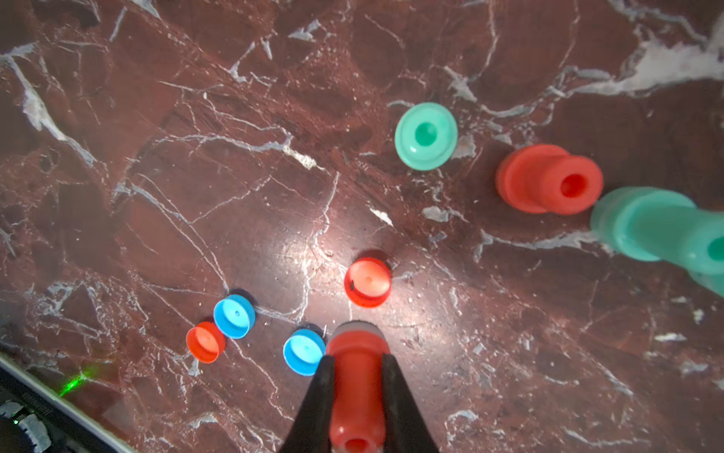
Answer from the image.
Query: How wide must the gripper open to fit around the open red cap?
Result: 2.7 cm
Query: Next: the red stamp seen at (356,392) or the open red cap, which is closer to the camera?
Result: the red stamp
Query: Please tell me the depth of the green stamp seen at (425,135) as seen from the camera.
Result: 8.9 cm
